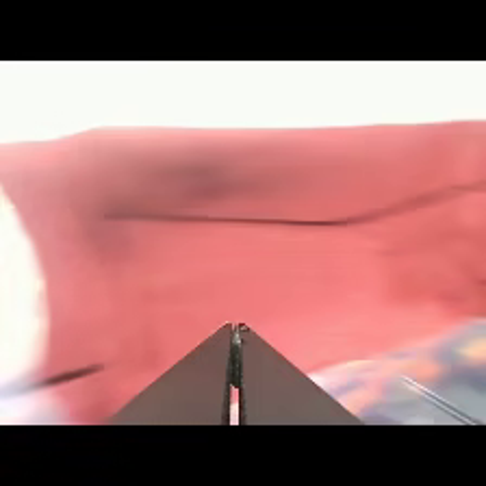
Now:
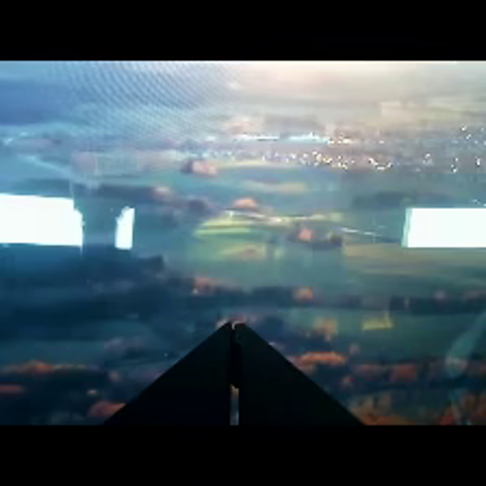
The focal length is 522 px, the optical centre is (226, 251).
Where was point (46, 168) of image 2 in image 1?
out of view
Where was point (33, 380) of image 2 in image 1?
out of view
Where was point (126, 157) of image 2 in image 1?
out of view
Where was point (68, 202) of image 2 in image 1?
out of view
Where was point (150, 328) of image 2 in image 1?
out of view
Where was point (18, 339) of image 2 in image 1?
out of view
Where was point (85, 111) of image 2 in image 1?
out of view
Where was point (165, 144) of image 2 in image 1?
out of view
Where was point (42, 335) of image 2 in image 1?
out of view
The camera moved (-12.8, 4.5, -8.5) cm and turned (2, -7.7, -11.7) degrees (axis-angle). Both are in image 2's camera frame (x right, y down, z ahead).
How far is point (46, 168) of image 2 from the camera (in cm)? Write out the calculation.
Same point in image 1: out of view, so can't triangulate
Estimated depth ≈ 38.5 cm
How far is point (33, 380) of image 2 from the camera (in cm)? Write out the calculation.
Same point in image 1: out of view, so can't triangulate
Estimated depth ≈ 43.1 cm
